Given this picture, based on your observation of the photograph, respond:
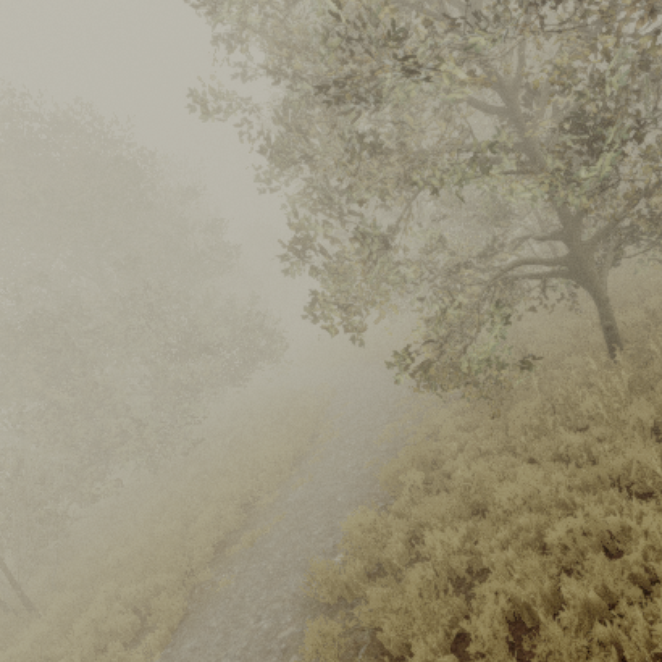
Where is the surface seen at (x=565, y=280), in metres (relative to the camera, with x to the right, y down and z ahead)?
(5.01, -1.08, 10.48)

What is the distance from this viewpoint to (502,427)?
29.5ft

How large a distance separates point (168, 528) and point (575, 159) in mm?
12046

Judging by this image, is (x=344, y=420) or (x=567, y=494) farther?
(x=344, y=420)

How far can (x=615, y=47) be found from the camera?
576cm

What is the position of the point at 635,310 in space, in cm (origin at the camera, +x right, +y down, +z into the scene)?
(654, -43, 1046)

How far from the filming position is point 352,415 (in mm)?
15902

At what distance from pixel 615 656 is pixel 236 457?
12.3 m

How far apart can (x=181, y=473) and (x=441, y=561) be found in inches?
488

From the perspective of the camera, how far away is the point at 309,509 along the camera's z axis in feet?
35.4

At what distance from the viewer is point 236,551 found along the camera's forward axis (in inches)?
414

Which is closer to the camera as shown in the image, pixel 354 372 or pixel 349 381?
pixel 349 381

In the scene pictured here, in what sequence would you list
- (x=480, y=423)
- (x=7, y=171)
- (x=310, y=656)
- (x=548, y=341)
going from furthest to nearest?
(x=7, y=171) → (x=548, y=341) → (x=480, y=423) → (x=310, y=656)

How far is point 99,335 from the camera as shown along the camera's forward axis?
18.2 meters

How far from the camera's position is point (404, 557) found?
24.0 feet

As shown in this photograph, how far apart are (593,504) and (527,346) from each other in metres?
6.53

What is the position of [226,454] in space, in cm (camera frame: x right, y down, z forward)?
(-335, 407, 1775)

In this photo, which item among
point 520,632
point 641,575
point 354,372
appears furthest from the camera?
point 354,372

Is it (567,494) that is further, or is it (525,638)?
(567,494)

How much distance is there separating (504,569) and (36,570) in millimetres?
13688

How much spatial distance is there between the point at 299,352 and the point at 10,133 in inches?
829

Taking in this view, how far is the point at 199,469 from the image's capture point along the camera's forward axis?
1690cm

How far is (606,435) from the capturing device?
7.42 m
